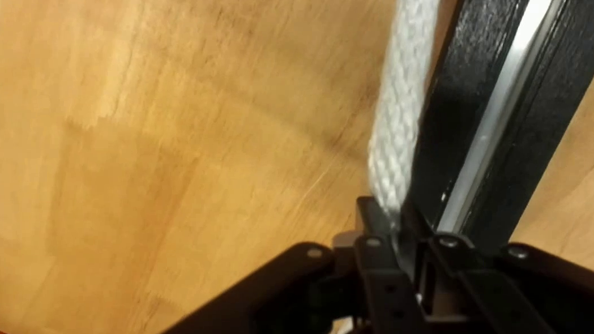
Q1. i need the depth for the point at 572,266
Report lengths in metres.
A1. Roughly 0.111 m

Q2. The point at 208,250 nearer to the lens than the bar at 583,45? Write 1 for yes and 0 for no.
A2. 0

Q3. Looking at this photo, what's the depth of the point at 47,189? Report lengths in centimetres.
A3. Roughly 34.4 cm

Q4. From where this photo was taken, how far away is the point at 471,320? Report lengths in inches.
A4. Roughly 3.6 in

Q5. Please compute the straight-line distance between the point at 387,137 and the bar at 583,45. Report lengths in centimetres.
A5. Roughly 10.5 cm

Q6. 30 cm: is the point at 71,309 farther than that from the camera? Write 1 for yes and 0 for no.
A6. 1

